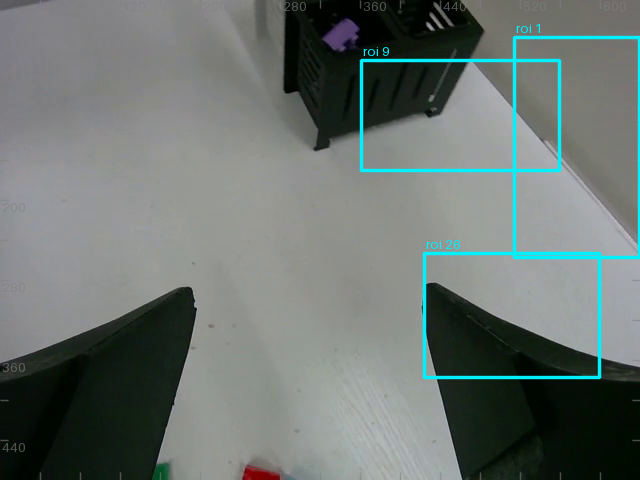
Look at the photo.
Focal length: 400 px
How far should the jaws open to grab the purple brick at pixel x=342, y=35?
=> 3.3 cm
